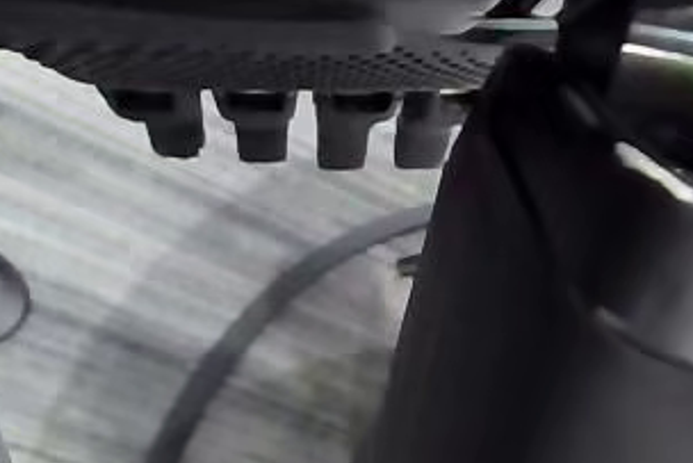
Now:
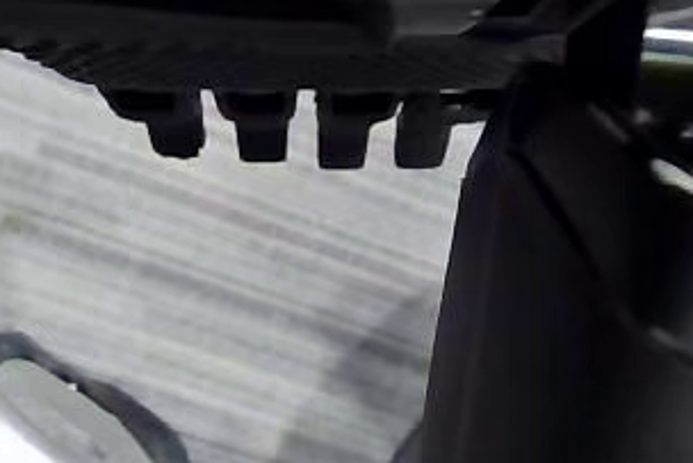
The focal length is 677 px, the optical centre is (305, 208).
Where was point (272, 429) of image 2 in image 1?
[122, 279]
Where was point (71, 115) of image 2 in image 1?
out of view
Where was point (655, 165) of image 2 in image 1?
on the gripper
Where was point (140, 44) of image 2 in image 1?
on the gripper
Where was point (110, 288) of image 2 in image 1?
out of view
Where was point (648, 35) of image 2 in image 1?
moved
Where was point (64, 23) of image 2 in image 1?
on the gripper
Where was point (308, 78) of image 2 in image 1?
on the gripper
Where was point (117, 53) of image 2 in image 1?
on the gripper
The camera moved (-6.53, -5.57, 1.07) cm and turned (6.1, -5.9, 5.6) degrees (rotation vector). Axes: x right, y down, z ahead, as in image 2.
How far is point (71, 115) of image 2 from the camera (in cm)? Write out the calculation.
Same point in image 1: out of view, so can't triangulate
Estimated depth ≈ 61.9 cm
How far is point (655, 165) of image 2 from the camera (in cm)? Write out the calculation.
Same point in image 1: it moves with the camera, so can't triangulate
Estimated depth ≈ 4.5 cm
